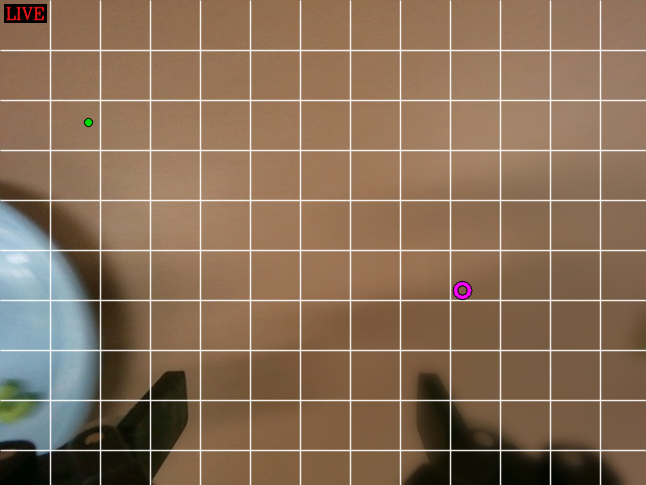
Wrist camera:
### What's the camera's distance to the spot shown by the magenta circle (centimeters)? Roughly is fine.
About 25 cm.

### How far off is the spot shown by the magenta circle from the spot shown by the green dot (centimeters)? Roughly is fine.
About 25 cm.

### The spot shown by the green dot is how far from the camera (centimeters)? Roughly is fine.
About 24 cm.

